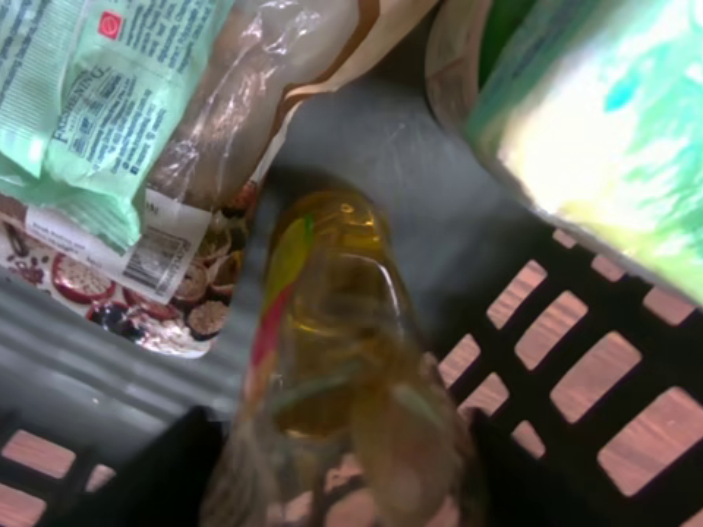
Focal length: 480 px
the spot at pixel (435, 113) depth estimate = 0.166 m
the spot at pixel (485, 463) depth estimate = 0.075 m
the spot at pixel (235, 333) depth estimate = 0.202 m
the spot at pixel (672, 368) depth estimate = 0.116 m
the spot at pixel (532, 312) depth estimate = 0.162 m
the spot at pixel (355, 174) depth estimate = 0.178 m
